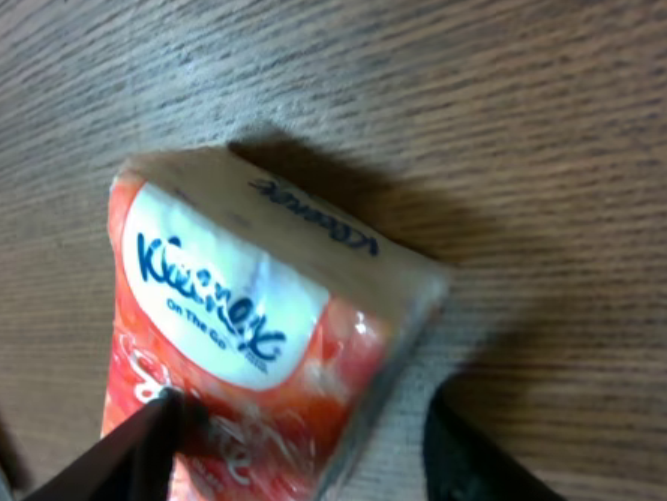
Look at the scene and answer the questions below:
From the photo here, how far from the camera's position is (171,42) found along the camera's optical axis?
0.093 m

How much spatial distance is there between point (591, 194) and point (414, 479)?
0.069 meters

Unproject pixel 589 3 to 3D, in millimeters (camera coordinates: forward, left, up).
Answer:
(65, -33, 32)

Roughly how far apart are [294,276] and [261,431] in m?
0.030

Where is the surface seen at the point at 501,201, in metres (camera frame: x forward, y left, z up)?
(0.078, -0.026, 0.008)

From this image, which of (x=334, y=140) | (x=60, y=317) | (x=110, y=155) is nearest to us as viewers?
(x=334, y=140)

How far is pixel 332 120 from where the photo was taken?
0.085 meters

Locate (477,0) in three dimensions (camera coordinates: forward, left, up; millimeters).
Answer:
(69, -20, 35)

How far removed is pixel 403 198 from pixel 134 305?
2.03 inches

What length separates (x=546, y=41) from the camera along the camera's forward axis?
6.8 cm

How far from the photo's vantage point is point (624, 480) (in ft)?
0.282

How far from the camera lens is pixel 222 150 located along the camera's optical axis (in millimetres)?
95

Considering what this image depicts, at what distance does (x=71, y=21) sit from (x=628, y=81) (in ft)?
0.351

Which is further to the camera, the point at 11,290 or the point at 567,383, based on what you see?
the point at 11,290

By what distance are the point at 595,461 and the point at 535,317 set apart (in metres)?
0.028

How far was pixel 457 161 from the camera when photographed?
79 millimetres

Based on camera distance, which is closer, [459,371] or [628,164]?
[628,164]

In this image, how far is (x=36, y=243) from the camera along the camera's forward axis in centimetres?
13.7

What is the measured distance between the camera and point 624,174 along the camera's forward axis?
0.070 metres

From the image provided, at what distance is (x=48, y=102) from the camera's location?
114mm

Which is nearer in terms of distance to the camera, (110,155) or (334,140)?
(334,140)

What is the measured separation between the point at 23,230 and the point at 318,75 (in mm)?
107

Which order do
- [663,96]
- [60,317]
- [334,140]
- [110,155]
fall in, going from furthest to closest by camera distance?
[60,317] > [110,155] > [334,140] > [663,96]
